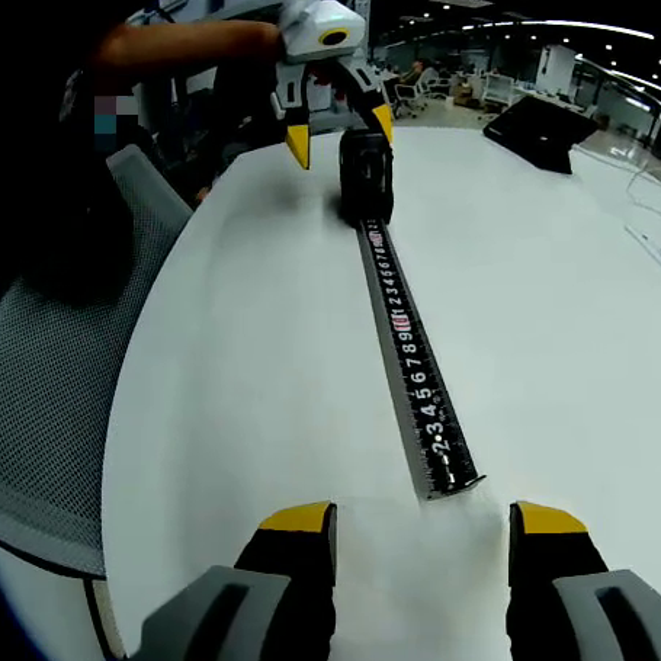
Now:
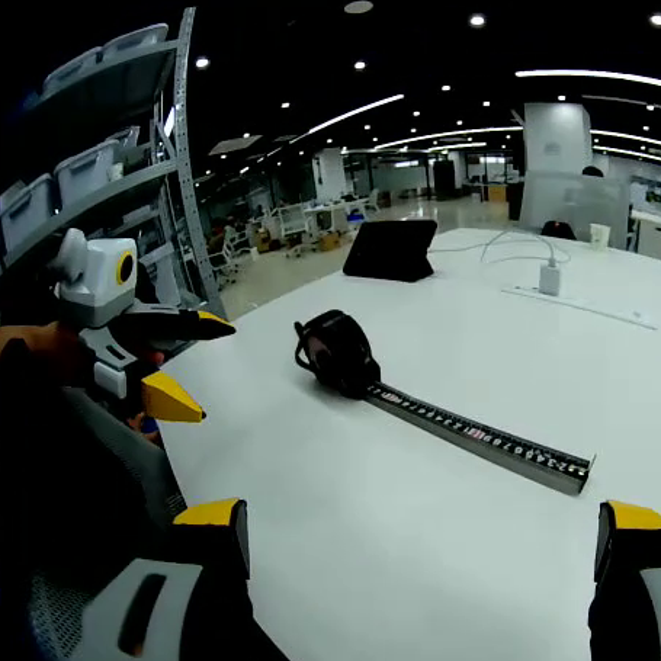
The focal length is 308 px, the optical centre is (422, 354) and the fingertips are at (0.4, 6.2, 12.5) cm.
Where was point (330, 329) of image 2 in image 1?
[354, 144]
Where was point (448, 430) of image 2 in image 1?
[383, 300]
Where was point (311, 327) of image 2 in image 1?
[346, 139]
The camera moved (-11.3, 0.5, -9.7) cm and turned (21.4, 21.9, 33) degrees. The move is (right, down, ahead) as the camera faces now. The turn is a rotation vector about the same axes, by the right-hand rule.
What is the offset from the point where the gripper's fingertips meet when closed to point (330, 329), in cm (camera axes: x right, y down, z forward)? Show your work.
In image 1: (354, 144)
Lens distortion: too large to triangulate
Depth by eye ≈ 29.9 cm
Right of the camera ≈ -9.3 cm
Down from the camera ≈ -2.5 cm
Offset = (right, down, depth) − fingertips = (-9.3, -2.5, 29.9) − (0.4, 6.2, 12.5) = (-9.7, -8.7, 17.4) cm
If I closed now, would that point be between the fingertips? no
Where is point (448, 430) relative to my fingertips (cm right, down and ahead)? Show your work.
In image 1: (383, 300)
Lens distortion: small
With the camera's turn undone = (383, 300) rotated by (-21.4, -21.9, -33) degrees = (261, 485)
Shift in x = 261 − 448 = -187 px
Pixels from centre = 261 − 422 = -161 px
Depth = (focal length × move right − pixels from centre × move ahead) ÷ shift = (308 × (-11.3) − (-161) × (-9.7)) ÷ (-187) = (-3480.4 − 1561.7) ÷ (-187) = -5042.1 ÷ (-187) = 27.0 cm
Right of the camera ≈ 2.3 cm
Down from the camera ≈ 6.9 cm
Offset = (right, down, depth) − fingertips = (2.3, 6.9, 27.0) − (0.4, 6.2, 12.5) = (1.9, 0.7, 14.5) cm
If I closed now, would that point be between the fingertips? no
